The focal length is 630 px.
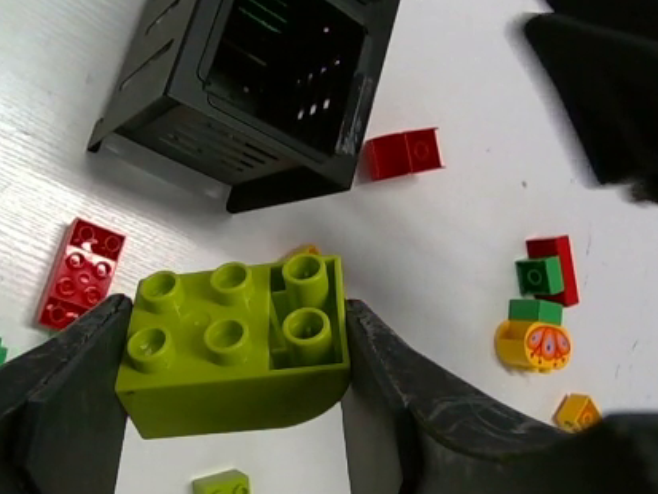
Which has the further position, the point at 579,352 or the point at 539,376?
the point at 579,352

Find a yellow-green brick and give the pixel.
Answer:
(231, 348)

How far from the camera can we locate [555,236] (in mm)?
584

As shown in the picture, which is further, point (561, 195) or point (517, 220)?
point (561, 195)

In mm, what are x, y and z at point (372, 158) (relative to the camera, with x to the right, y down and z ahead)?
(31, -66, 475)

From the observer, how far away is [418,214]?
526 mm

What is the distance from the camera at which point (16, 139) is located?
1.127ft

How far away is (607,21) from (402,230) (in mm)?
253

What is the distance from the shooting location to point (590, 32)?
260 millimetres

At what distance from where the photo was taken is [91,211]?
36.7 cm

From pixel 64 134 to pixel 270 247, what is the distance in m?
0.16

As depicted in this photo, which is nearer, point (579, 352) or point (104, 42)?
point (104, 42)

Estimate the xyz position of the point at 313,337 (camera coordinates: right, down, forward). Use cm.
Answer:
(-0.3, 1.8, 12.9)

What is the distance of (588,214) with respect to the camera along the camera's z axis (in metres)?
0.67

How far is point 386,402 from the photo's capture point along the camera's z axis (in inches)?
3.57

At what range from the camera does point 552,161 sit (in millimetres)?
634

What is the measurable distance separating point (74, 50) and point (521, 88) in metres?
0.42

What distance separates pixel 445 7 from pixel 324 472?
0.58 metres
